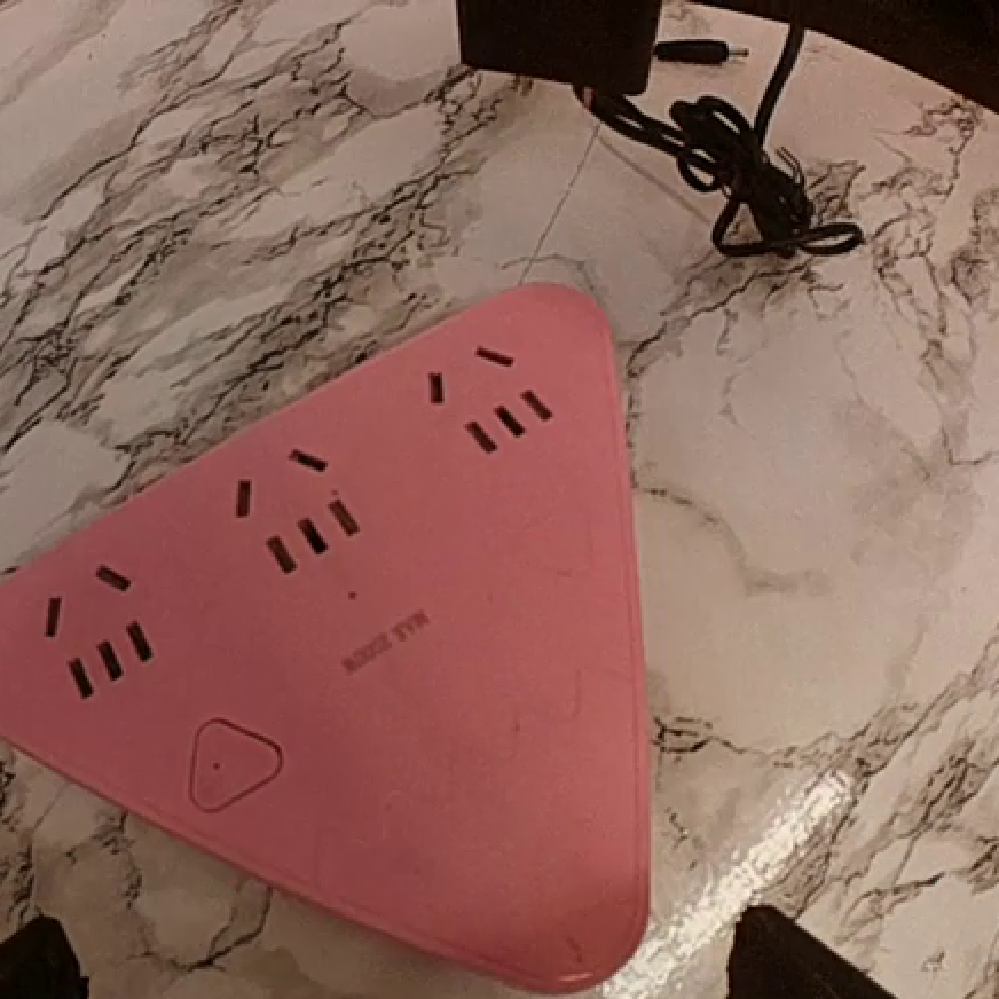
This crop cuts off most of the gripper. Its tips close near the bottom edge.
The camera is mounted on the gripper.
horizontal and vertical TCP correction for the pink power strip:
Left 0.010 m / up 0.022 m
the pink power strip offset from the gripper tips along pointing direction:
0.045 m
